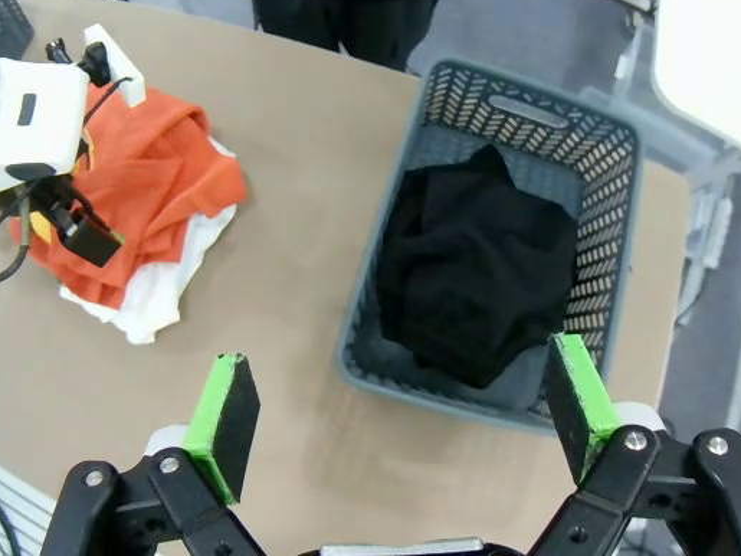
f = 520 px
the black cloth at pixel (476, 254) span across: 16 cm
